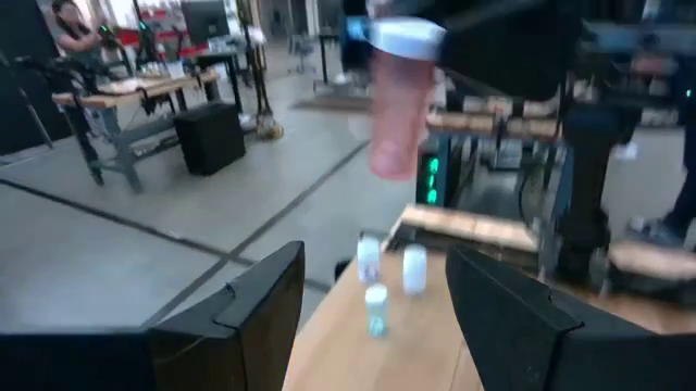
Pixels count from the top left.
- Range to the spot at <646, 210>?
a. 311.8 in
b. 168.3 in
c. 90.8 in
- c.
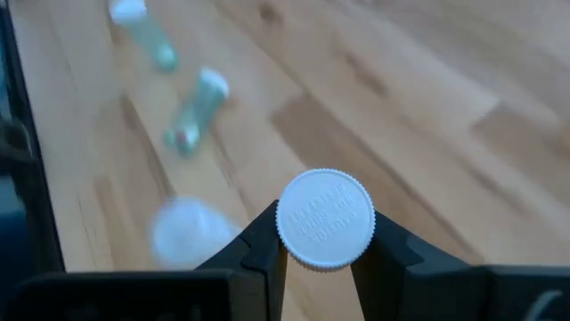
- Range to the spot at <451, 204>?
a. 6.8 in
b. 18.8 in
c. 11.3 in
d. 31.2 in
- a.
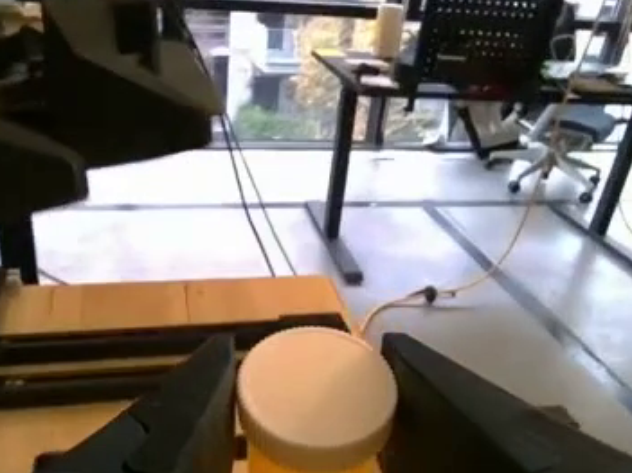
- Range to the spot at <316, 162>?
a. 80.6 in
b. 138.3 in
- b.
